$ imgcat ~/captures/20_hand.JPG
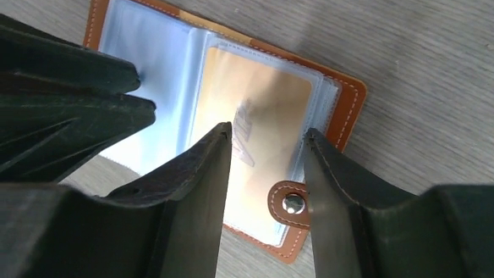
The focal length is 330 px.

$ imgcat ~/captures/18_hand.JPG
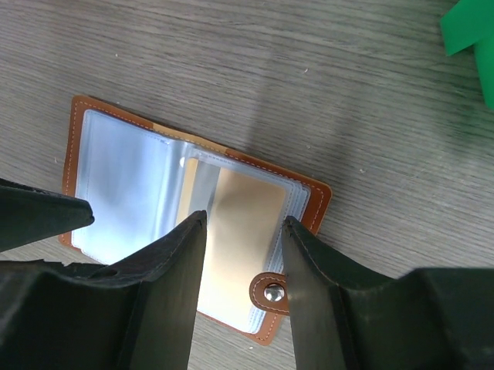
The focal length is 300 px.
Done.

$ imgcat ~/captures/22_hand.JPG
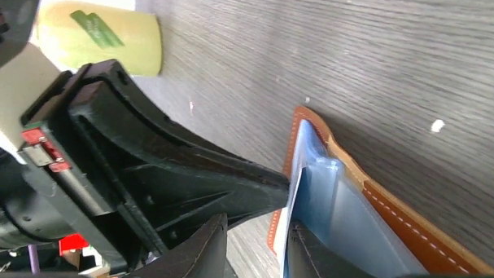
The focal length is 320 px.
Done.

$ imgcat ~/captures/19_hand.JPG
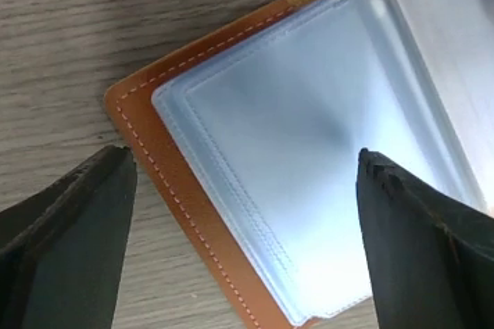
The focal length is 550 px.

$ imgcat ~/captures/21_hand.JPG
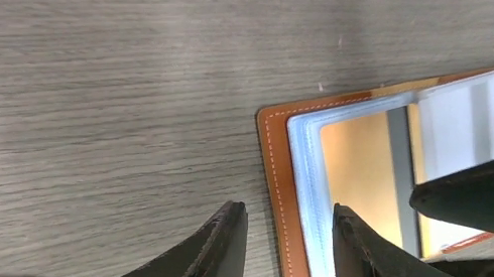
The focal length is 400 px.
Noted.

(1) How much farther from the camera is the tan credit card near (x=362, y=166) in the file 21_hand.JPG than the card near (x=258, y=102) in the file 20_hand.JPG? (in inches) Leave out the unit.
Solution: 1.3
